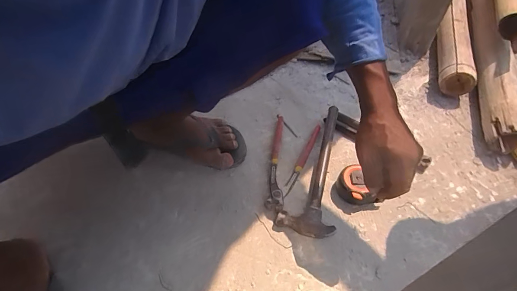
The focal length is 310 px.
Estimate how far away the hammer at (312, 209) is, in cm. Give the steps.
Edge pixels: (336, 107), (278, 226)
Real span across the line of sight ≈ 25.3 cm
Span in the image = √((336 − 278)² + (226 − 107)²) = 132 px
Depth = focal length × real span / span in the image = 310 × 25.3 / 132 = 59.4 cm
